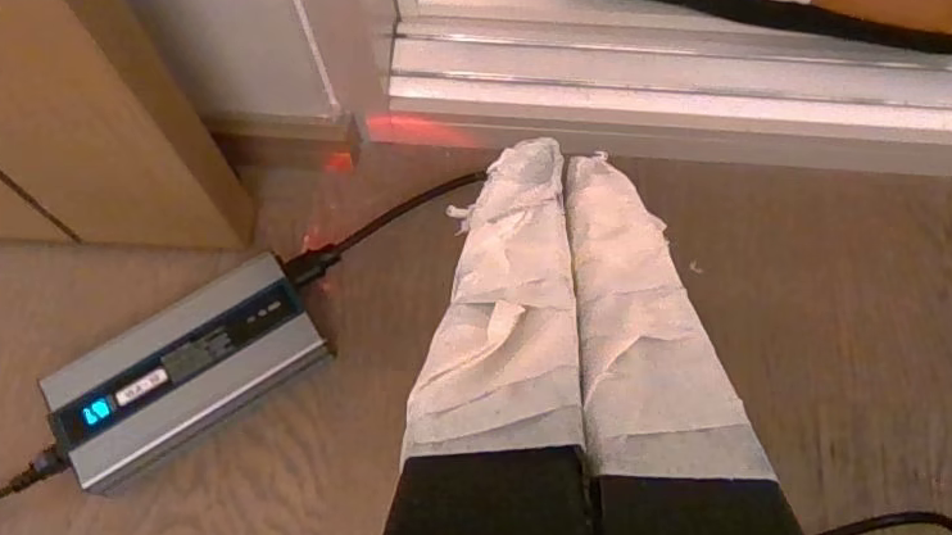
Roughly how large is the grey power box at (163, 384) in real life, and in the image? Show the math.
Actual size ≈ 21.1 cm
Edges: (59, 444), (302, 305)
Size in pixels = √((302 - 59)² + (444 - 305)²) = 280 px
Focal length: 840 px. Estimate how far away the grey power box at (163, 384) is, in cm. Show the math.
Distance from the camera = focal length · actual size / size in pixels = 840 · 21.1 / 280 = 63.3 cm
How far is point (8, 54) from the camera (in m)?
0.480
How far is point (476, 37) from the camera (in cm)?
77.5
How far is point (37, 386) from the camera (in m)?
0.714
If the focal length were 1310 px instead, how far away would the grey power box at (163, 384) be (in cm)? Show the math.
Distance from the camera = focal length · actual size / size in pixels = 1310 · 21.1 / 280 = 98.7 cm
